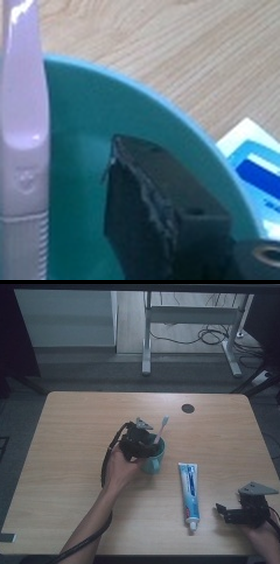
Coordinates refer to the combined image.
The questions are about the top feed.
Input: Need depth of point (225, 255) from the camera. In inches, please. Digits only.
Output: 3.1
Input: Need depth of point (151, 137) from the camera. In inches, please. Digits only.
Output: 4.6
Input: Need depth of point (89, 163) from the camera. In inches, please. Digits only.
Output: 5.2
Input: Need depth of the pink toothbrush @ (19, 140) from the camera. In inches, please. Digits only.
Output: 3.7
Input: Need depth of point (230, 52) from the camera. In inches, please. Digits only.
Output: 11.2
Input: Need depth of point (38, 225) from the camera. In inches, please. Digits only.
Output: 3.9
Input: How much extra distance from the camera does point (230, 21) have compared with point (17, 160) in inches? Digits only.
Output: 8.1
